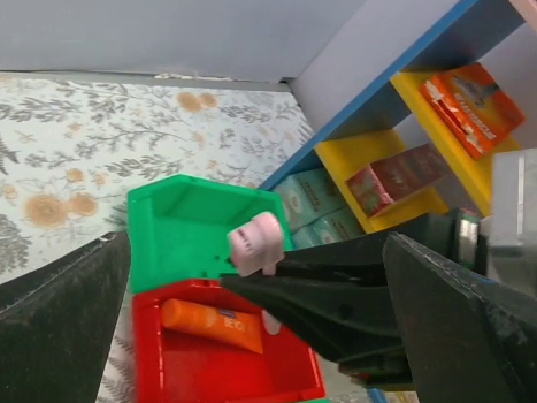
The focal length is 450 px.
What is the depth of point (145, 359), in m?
0.413
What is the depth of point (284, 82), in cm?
92.1
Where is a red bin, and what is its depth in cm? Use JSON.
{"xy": [214, 371], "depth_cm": 47.7}
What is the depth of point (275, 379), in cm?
50.5
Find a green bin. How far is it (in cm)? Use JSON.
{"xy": [173, 243], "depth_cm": 53.5}
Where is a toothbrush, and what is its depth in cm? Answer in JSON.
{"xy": [255, 243], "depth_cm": 18.8}
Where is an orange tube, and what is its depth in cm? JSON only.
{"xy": [211, 325], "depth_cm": 45.7}
